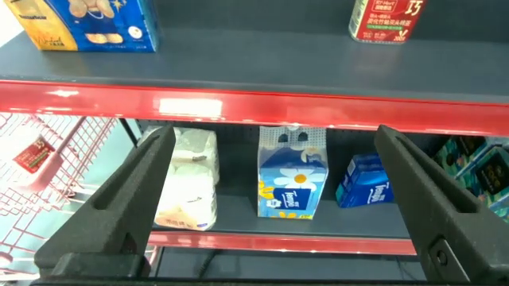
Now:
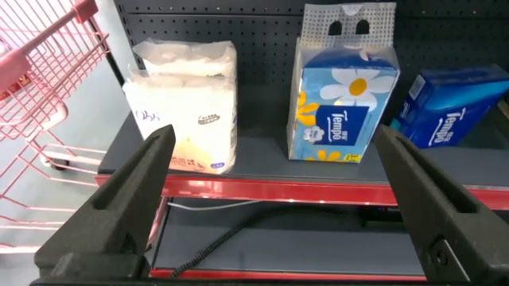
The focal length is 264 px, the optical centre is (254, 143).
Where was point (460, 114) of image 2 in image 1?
[386, 185]
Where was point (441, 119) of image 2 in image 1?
[371, 189]
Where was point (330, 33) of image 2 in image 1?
[279, 141]
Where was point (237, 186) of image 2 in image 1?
[216, 239]
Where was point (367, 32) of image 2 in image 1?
[306, 139]
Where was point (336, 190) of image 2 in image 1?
[293, 242]
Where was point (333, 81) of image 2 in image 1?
[282, 175]
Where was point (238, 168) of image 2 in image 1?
[218, 225]
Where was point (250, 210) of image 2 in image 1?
hidden
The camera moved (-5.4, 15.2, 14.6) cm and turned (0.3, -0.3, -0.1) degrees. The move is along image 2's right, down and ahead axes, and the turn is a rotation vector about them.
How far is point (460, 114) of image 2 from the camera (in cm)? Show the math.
Same point in image 1: (386, 185)
Lens distortion: small
With the camera's turn undone = (386, 185) rotated by (-0.3, 0.3, 0.1) degrees = (388, 187)
Disparity in y = 187 − 114 = 73 px
Pixels from centre = 187 − 143 = 44 px
Depth = (focal length × move down − pixels from centre × move ahead) / disparity = (264 × 15.2 − 44 × 14.6) / 73 = (4012.8 − 642.4) / 73 = 3370.4 / 73 = 46.2 cm
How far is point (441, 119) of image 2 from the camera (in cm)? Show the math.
Same point in image 1: (371, 189)
Lens distortion: small
With the camera's turn undone = (371, 189) rotated by (-0.3, 0.3, 0.1) degrees = (373, 191)
Disparity in y = 191 − 119 = 72 px
Pixels from centre = 191 − 143 = 48 px
Depth = (focal length × move down − pixels from centre × move ahead) / disparity = (264 × 15.2 − 48 × 14.6) / 72 = (4012.8 − 700.8) / 72 = 3312 / 72 = 46.0 cm
